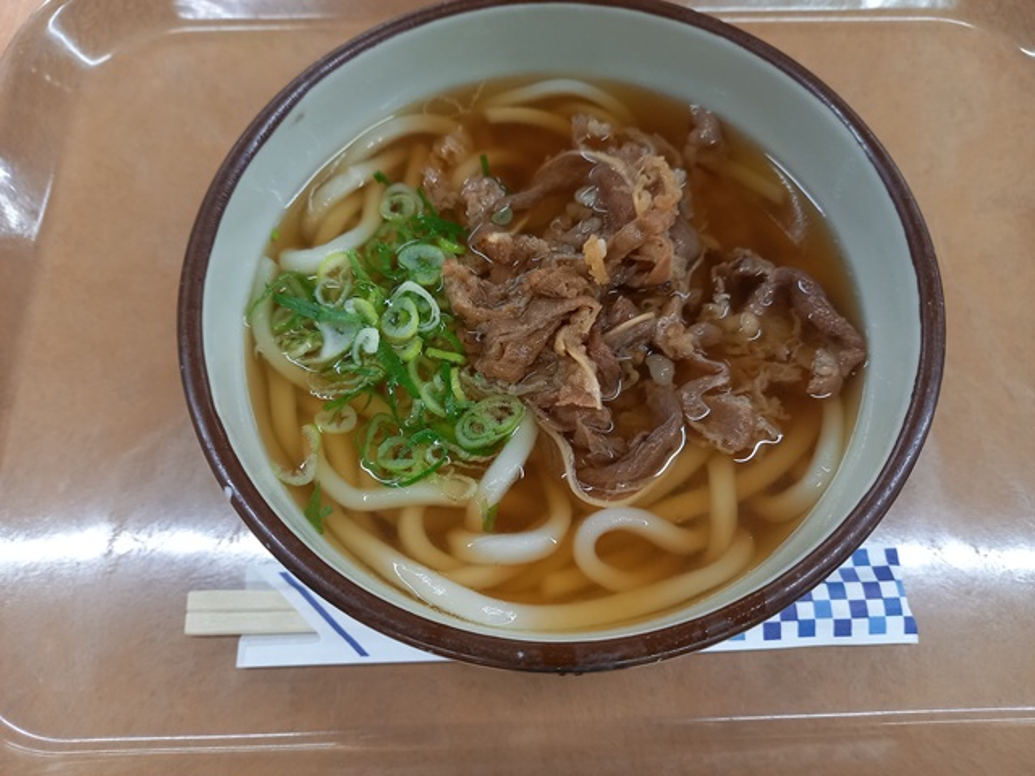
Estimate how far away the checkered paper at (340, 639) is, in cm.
20.9
